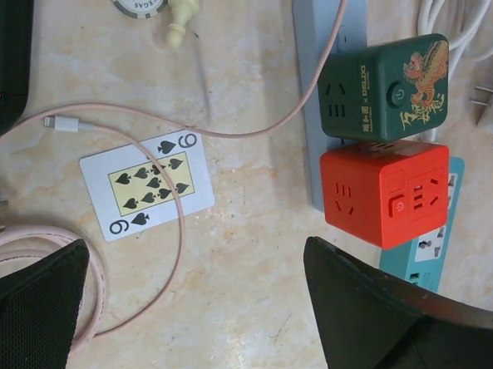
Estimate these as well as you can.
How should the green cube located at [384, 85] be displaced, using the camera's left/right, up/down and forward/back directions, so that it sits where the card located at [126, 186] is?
16 centimeters to the left, 6 centimeters down and 5 centimeters forward
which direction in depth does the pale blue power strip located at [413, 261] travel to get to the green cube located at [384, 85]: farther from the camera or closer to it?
closer
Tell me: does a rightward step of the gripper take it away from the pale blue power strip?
nope
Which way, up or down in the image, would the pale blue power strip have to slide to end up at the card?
up
